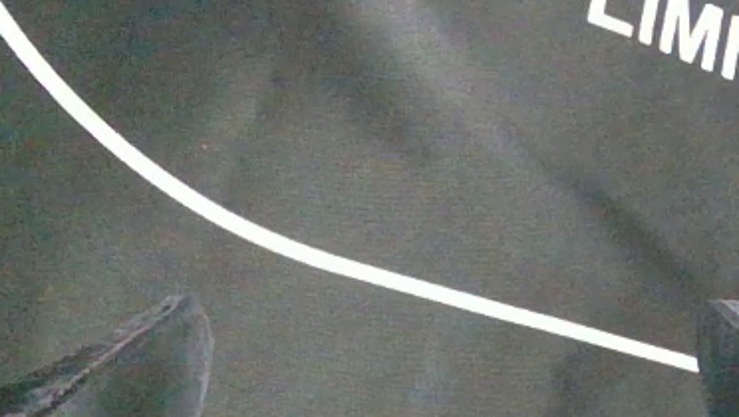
Of the spot at x=680, y=215 and the spot at x=32, y=165, the one nearer the lens is the spot at x=32, y=165.
Taking depth into account, the spot at x=118, y=296 and the spot at x=541, y=197 are 11.9 cm apart.
The 3D distance between the spot at x=32, y=165 and the spot at x=451, y=110 comes to 10.9 cm.
The z-distance from the camera to the spot at x=118, y=296 is 21.4 cm.
The distance separating the spot at x=225, y=286 and the spot at x=680, y=215 is roughly 14.1 cm.
Of the spot at x=541, y=197 and the spot at x=128, y=346, the lower depth value goes to the spot at x=128, y=346.
The z-distance from the camera to the spot at x=225, y=286 is 22.1 cm.
